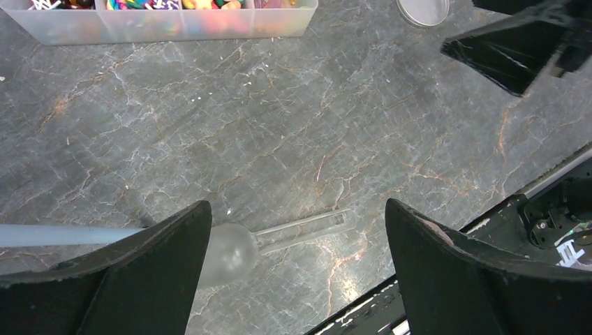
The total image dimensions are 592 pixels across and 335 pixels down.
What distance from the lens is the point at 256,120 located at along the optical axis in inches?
13.90

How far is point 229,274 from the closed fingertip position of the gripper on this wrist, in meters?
0.192

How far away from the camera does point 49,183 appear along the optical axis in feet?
0.955

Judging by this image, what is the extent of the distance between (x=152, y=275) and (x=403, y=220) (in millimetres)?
92

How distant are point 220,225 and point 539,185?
47.0 centimetres

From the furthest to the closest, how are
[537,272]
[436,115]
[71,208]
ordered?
[436,115], [71,208], [537,272]

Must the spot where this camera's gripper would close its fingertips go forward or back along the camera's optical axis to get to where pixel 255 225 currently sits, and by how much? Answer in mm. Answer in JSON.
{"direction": "forward", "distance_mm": 188}

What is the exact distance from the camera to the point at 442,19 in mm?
441

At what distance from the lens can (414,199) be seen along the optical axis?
0.394 meters

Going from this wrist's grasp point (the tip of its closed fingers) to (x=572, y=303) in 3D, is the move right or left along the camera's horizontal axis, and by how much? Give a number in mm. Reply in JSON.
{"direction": "right", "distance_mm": 46}

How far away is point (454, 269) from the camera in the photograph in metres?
0.081

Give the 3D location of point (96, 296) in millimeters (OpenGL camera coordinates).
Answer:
(-45, -28, -66)

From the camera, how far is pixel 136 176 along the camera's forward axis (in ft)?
1.024

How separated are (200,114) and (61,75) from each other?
140mm

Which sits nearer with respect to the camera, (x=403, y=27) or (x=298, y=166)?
(x=298, y=166)

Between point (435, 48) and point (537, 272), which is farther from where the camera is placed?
point (435, 48)

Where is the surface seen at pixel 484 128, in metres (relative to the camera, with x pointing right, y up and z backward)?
(0.269, 0.058, -0.440)

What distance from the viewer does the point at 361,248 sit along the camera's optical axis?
366mm

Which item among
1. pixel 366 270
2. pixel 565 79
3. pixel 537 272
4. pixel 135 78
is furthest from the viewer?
pixel 565 79

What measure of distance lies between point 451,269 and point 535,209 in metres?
0.463

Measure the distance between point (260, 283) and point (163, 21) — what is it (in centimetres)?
29.1

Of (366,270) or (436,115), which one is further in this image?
(436,115)

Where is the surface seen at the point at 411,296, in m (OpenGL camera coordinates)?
(0.042, -0.049, -0.114)

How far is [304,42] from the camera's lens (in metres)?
0.382

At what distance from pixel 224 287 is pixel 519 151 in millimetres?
460

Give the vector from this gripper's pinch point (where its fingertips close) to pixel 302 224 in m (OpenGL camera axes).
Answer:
(0.004, -0.046, -0.199)

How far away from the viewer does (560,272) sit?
0.062 metres
